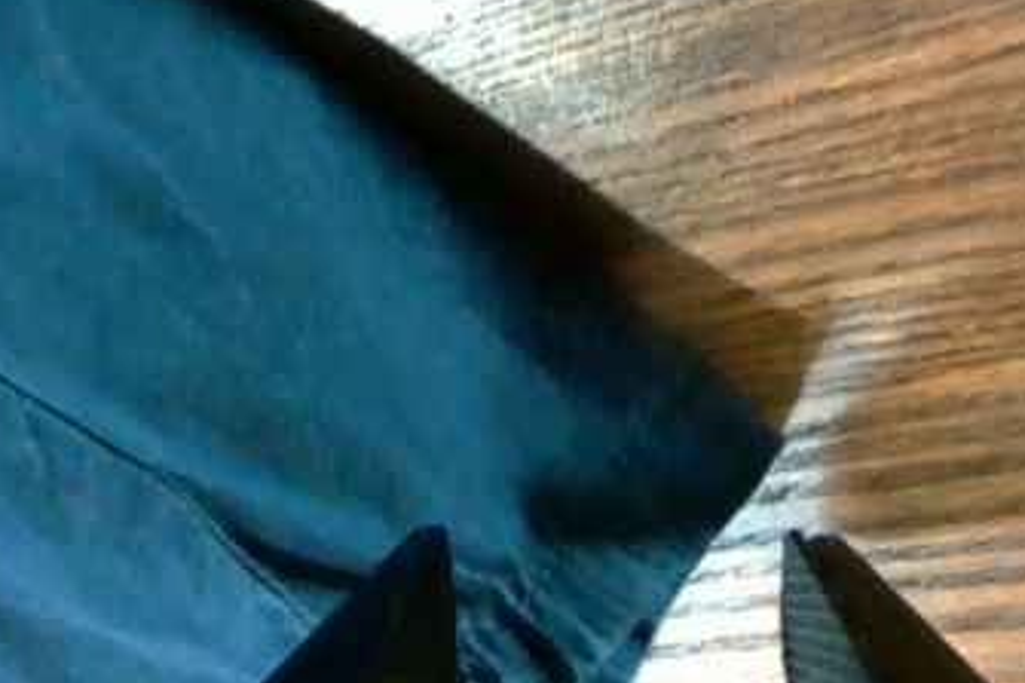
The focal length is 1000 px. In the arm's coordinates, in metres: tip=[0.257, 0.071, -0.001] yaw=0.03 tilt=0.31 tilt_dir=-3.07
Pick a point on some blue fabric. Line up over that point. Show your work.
Blue fabric: pixel (117, 347)
Spot straight below the gripper: (659, 530)
Gap right in the picture ≈ -0.065 m
Gap up in the picture ≈ 0.009 m
Picture right, in the arm's axes = (cos(yaw), sin(yaw)) = (cos(0.03), sin(0.03)) = (1.000, 0.030)
Picture up, in the arm's axes = (-sin(yaw), cos(yaw)) = (-0.030, 1.000)
Move = gap right × picture right + gap up × picture up = -0.065 × (1.000, 0.030) + 0.009 × (-0.030, 1.000) = (-0.065, 0.007) m
New position = tip + move = (0.257, 0.071) + (-0.065, 0.007) = (0.192, 0.078) m
Distance to move = √((-0.065)² + 0.007²) = 0.065 m
Already lined up (within 0.02 m)? 0.065 ≥ 0.02, so no
